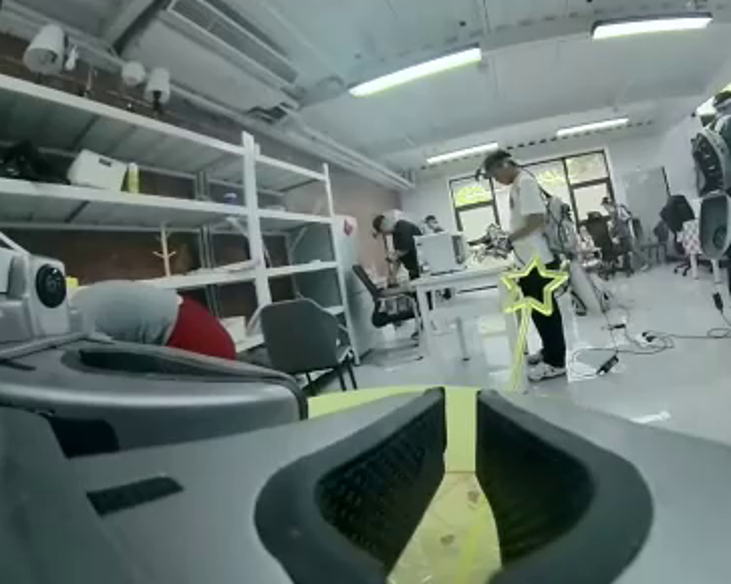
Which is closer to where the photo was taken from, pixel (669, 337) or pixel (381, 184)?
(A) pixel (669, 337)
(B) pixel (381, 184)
(A) pixel (669, 337)
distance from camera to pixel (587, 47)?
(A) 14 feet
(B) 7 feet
(B) 7 feet
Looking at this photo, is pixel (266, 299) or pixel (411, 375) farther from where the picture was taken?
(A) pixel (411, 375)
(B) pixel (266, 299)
(A) pixel (411, 375)
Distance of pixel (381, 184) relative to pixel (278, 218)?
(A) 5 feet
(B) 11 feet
(B) 11 feet
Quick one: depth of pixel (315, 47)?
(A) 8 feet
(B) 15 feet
(A) 8 feet
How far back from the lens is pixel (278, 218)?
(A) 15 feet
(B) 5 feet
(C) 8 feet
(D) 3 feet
(C) 8 feet
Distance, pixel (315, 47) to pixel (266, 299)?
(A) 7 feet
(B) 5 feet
(A) 7 feet
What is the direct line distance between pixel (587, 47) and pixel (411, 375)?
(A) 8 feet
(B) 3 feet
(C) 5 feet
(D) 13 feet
(D) 13 feet
